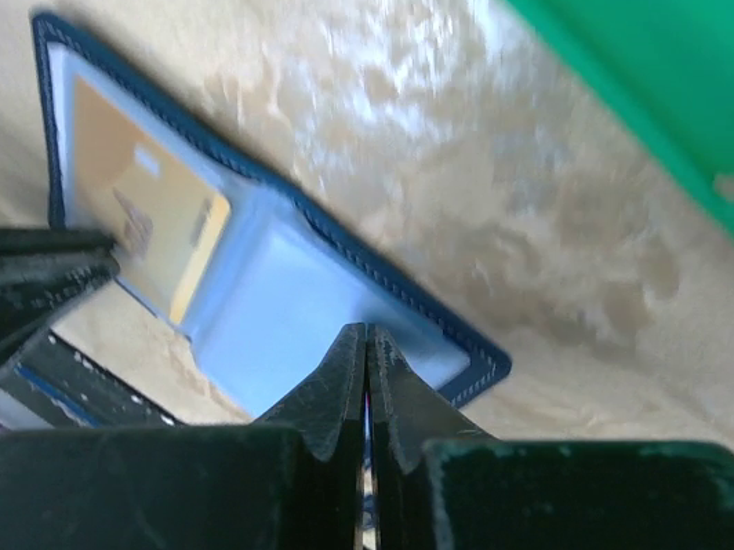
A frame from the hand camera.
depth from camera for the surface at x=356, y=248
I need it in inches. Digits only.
5.8
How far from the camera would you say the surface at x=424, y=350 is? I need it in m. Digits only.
0.153
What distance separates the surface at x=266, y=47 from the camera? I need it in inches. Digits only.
4.9
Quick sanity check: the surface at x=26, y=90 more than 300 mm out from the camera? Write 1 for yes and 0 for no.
0
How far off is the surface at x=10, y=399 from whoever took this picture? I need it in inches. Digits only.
14.8
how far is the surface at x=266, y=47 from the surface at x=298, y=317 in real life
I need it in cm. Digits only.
7.9
